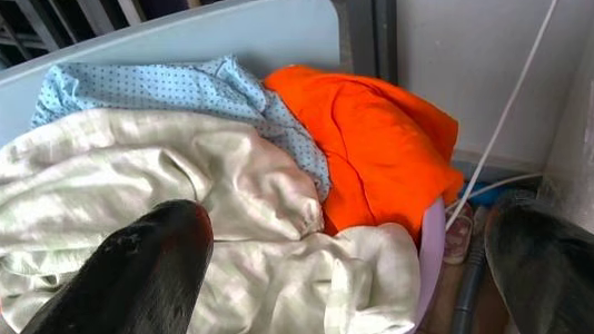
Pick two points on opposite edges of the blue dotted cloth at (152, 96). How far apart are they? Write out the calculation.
Real size ≈ 23.0 cm
Edges: (48, 70), (309, 136)
Apparent size = sqrt((309 - 48)^2 + (136 - 70)^2) = 269 px
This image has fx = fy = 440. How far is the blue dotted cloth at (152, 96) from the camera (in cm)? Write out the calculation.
Depth = focal length * real size / apparent size = 440 * 23.0 / 269 = 37.6 cm
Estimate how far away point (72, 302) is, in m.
0.062
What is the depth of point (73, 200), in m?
0.303
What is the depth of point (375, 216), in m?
0.343
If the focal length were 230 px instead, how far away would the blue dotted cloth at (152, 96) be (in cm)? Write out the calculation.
Depth = focal length * real size / apparent size = 230 * 23.0 / 269 = 19.7 cm
